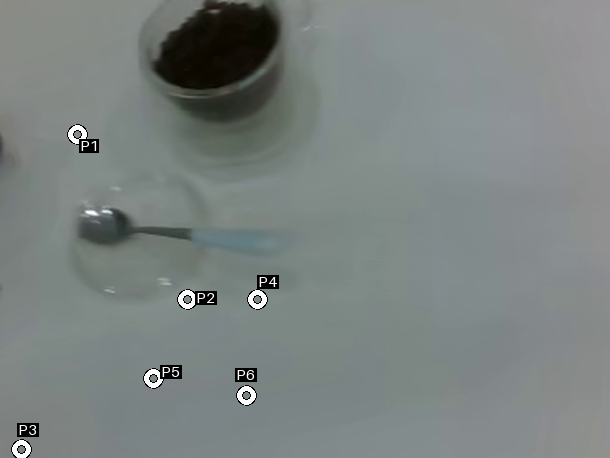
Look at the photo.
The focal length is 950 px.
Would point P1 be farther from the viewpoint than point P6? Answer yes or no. yes
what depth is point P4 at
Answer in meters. 0.54m
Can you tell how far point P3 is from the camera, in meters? 0.51m
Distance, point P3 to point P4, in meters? 0.16m
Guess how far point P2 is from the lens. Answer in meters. 0.55m
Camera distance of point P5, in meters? 0.52m
